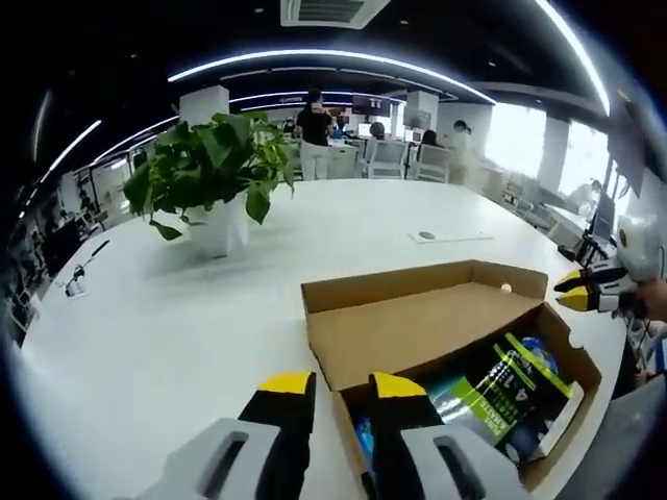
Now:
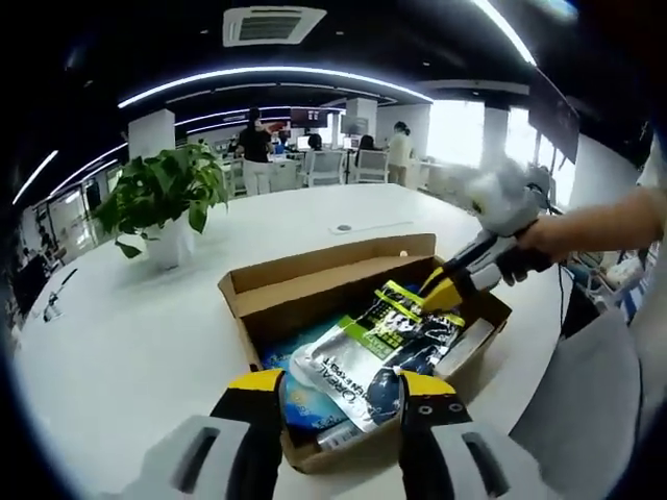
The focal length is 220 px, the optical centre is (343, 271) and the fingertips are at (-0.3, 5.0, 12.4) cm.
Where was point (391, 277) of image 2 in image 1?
[508, 329]
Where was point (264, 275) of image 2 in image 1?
[344, 294]
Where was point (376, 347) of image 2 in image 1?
[492, 421]
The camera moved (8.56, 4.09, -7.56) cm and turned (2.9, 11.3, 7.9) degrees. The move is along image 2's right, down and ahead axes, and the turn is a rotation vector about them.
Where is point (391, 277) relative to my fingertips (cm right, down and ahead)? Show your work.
Same point in image 1: (508, 329)
Lens distortion: too large to triangulate
Depth ≈ 29.3 cm
Right of the camera = (x - centre x) * depth / focal length = (391 - 343) * 29.3 / 220 = 6.4 cm
Down from the camera = (y - centre y) * depth / focal length = (277 - 271) * 29.3 / 220 = 0.8 cm
From the fingertips = (right, down, depth) - fingertips = (6.4, 0.8, 29.3) - (-0.3, 5.0, 12.4) = (6.7, -4.2, 16.9) cm
If I closed now, would that point be between the fingertips? no
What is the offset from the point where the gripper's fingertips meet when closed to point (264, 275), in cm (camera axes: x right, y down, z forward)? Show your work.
Same point in image 1: (344, 294)
Lens distortion: too large to triangulate
Depth ≈ 35.2 cm
Right of the camera ≈ -13.4 cm
Down from the camera ≈ 0.7 cm
From the fingertips = (right, down, depth) - fingertips = (-13.4, 0.7, 35.2) - (-0.3, 5.0, 12.4) = (-13.1, -4.3, 22.8) cm
If I closed now, would that point be between the fingertips? no
